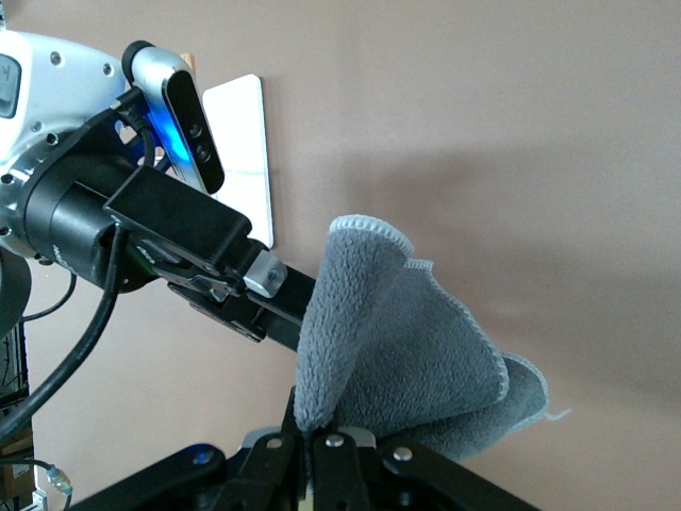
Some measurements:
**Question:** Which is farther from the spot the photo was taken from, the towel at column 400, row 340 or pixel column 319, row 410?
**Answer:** towel at column 400, row 340

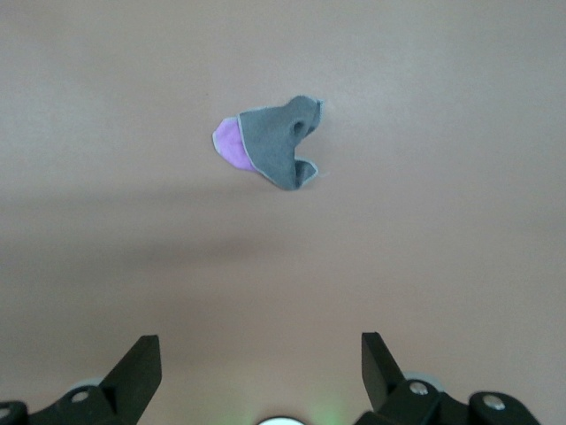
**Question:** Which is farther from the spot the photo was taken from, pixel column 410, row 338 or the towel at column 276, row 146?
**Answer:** pixel column 410, row 338

